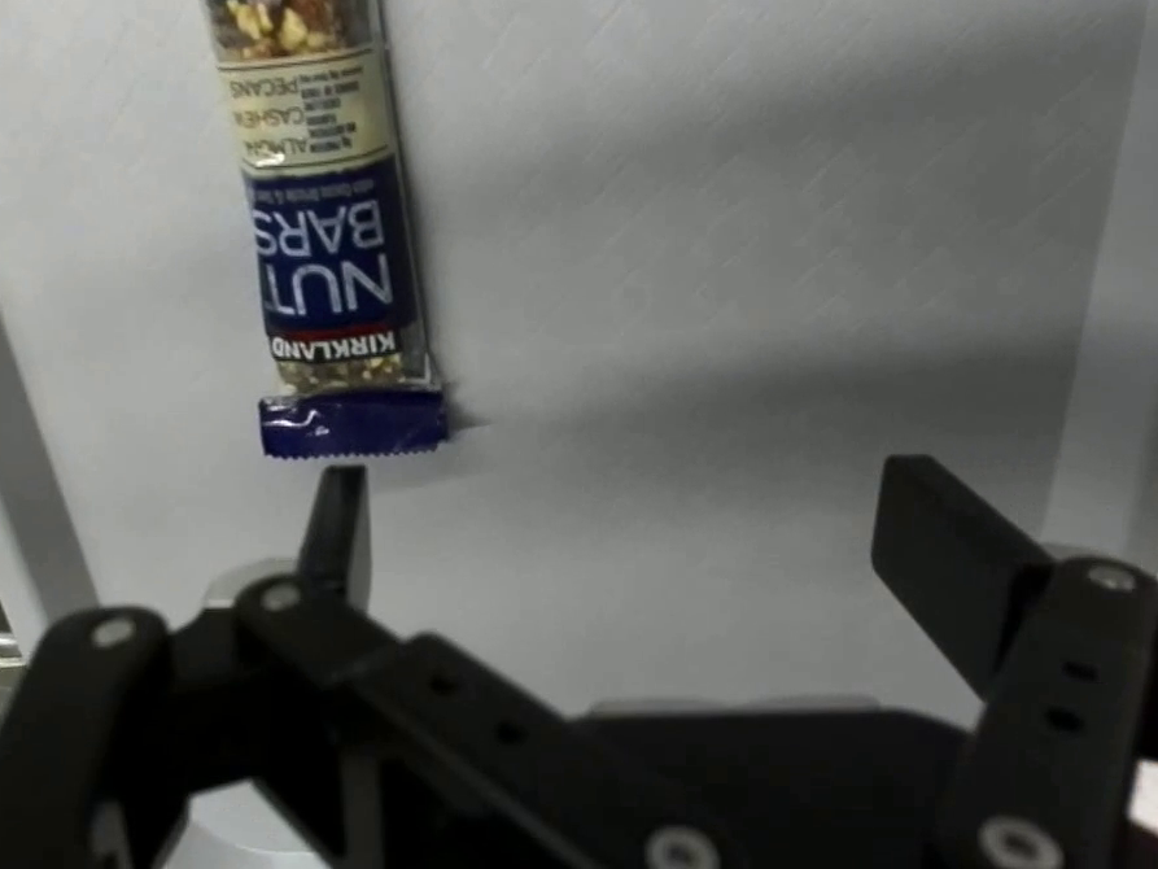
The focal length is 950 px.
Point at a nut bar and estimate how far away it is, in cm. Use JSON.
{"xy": [327, 219], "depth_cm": 20.6}
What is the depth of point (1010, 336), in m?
0.22
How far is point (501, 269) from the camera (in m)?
0.23
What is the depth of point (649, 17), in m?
0.20
